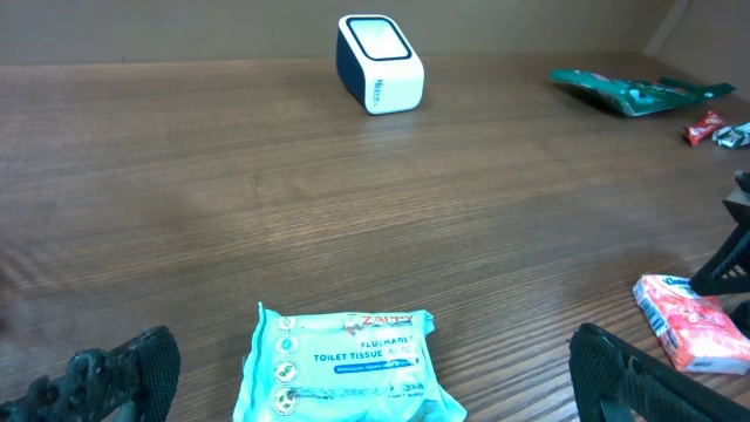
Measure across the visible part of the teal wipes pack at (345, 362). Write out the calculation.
True span ≈ 10.8 cm
Opposite edges: (245, 362), (430, 362)
Span in the image = 430 - 245 = 185 px
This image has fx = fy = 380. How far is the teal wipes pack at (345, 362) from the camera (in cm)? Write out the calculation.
Distance from the camera = focal length * true span / span in the image = 380 * 10.8 / 185 = 22.2 cm
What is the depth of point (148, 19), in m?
0.498
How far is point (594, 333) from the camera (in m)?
0.087
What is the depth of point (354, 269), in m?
0.310
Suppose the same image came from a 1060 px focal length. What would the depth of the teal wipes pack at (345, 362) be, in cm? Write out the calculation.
Distance from the camera = focal length * true span / span in the image = 1060 * 10.8 / 185 = 61.9 cm
